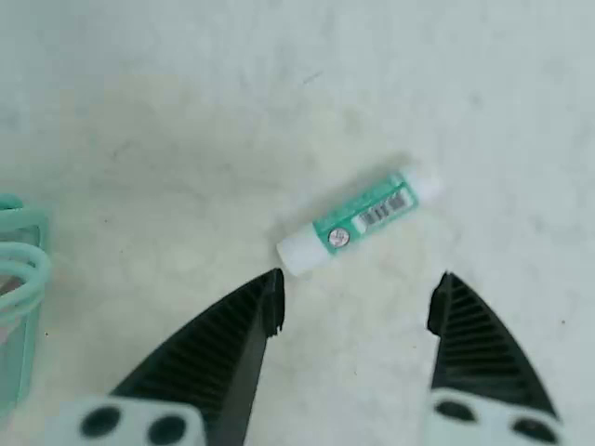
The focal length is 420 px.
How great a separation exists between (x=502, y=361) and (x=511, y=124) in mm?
149

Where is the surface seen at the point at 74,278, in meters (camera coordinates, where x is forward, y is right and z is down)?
(0.238, -0.131, 0.031)

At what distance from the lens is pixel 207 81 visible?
219mm

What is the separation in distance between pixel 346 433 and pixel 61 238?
0.192 meters

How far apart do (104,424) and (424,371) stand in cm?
18.4

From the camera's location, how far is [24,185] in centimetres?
23.6

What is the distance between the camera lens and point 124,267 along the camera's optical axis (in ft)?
0.768

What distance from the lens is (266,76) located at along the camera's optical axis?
0.707ft

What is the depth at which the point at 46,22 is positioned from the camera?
225mm

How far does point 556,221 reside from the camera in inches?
8.19

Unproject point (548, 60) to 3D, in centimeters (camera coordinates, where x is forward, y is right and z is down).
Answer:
(20.1, 11.6, -7.8)

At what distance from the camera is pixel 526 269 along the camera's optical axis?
0.212 meters

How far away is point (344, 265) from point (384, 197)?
0.137ft

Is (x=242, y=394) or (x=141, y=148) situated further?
(x=141, y=148)

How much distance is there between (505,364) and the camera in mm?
92

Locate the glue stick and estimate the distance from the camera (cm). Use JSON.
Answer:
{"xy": [359, 224], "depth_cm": 21.0}

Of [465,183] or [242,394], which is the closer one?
[242,394]

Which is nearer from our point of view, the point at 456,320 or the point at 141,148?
the point at 456,320
